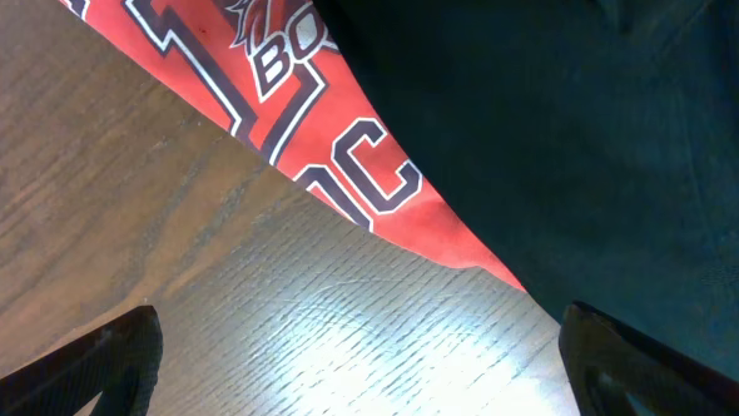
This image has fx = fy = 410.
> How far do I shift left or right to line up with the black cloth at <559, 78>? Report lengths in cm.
Right: 9.9 cm
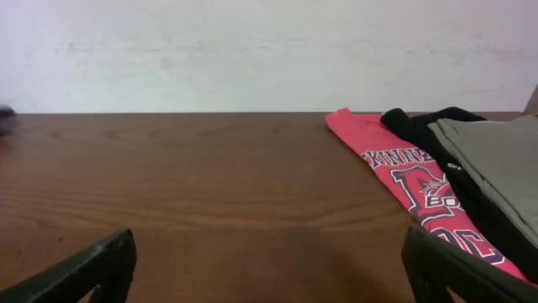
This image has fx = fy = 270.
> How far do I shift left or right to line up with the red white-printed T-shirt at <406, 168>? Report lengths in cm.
Right: 20.8 cm
